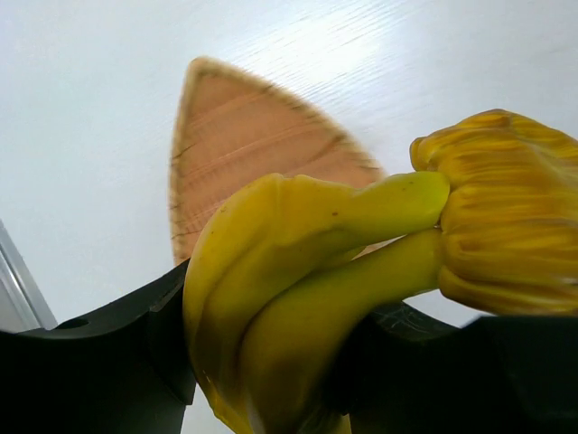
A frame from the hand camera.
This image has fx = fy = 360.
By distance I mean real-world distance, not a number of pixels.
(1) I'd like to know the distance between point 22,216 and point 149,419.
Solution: ~15.7in.
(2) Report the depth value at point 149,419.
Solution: ~2.7in.
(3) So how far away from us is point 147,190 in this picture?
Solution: ~14.1in.
